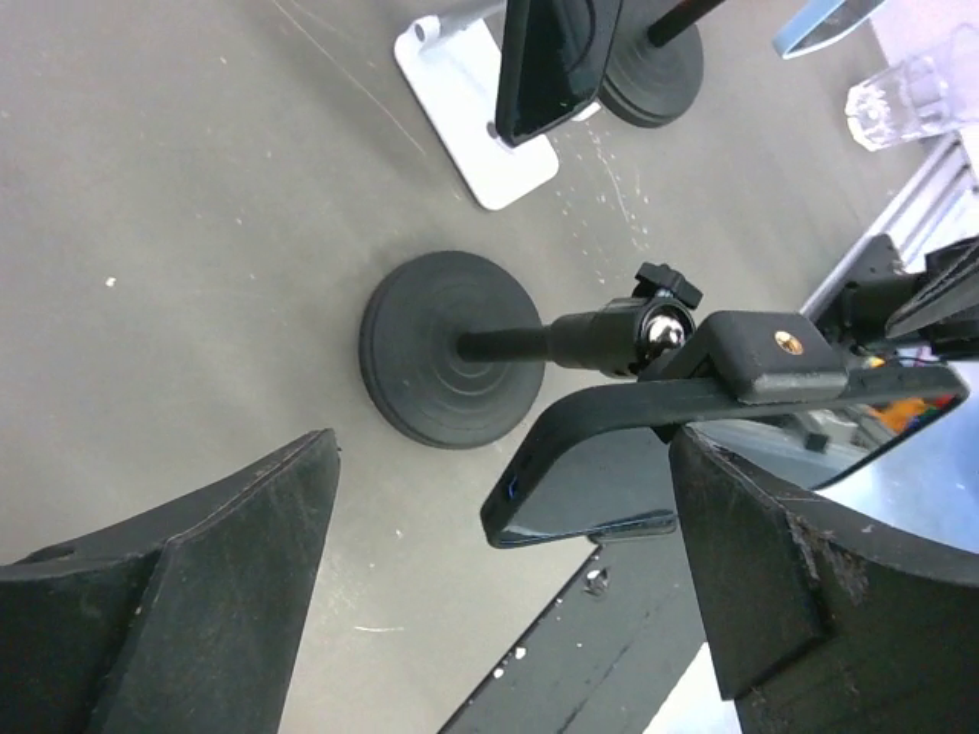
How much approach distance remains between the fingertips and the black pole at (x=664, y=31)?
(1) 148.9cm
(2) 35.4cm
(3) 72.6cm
2
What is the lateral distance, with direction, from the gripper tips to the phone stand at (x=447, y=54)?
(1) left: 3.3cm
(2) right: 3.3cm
1
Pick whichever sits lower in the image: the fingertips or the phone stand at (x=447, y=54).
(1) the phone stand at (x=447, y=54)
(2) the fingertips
2
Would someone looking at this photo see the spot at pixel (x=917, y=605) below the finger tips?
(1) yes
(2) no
1
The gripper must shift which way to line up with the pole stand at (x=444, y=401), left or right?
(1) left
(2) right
1
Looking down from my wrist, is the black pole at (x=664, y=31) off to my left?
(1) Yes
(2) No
2
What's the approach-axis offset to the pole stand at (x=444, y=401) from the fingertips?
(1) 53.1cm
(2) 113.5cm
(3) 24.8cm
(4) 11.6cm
4
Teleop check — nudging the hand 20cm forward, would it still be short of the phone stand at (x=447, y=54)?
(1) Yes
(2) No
1
